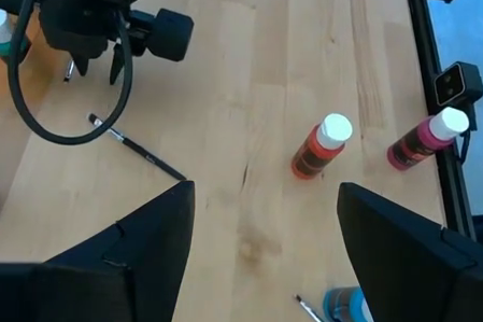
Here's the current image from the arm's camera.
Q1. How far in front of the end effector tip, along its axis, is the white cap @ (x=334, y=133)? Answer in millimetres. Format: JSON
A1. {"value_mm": 193}

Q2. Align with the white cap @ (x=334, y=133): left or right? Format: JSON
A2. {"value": "right"}

